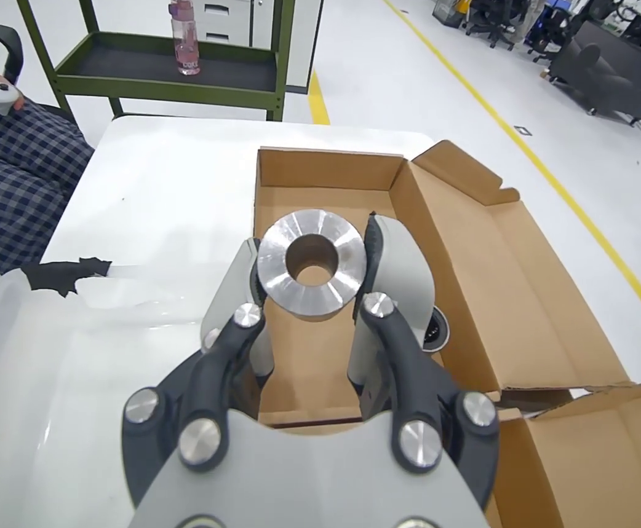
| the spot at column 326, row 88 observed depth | 1.89 m. |
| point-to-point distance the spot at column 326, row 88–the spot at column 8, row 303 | 2.09 m. |
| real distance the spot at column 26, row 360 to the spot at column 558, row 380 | 0.53 m. |
